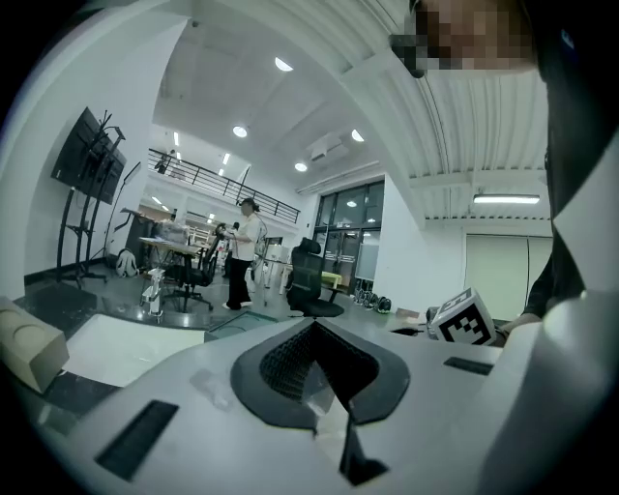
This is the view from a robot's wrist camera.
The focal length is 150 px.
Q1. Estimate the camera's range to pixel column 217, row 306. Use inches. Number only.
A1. 69.8

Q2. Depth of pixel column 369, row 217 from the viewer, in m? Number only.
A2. 5.241

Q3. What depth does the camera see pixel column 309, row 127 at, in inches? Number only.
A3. 170.6

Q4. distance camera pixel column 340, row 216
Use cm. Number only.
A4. 617.1

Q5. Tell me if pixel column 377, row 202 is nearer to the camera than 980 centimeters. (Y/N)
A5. Y

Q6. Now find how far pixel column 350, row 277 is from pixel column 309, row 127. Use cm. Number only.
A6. 568.0

